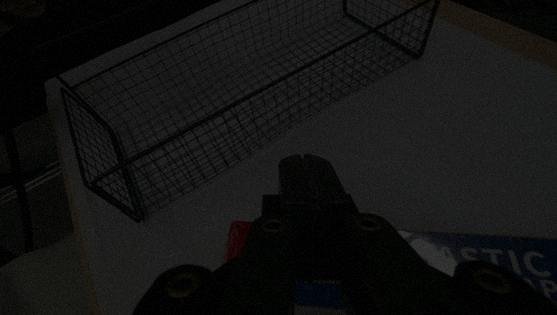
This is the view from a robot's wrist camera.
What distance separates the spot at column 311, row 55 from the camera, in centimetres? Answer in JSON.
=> {"answer_cm": 38.1}
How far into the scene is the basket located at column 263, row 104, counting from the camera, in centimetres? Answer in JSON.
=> {"answer_cm": 34.1}
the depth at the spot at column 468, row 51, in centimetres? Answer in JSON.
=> {"answer_cm": 34.4}
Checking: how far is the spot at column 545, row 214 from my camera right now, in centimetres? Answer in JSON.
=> {"answer_cm": 23.0}
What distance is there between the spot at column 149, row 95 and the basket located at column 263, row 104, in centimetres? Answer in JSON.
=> {"answer_cm": 16.3}
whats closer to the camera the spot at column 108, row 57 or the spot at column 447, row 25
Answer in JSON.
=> {"answer": "spot at column 447, row 25"}
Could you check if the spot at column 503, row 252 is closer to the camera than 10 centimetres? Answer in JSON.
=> {"answer": false}
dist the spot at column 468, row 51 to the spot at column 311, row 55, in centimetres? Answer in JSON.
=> {"answer_cm": 19.0}
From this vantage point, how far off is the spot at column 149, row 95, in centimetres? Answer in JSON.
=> {"answer_cm": 38.3}
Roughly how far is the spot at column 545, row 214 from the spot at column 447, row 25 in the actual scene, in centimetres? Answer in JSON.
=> {"answer_cm": 26.6}
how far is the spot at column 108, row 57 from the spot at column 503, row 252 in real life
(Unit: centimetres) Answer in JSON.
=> {"answer_cm": 54.5}
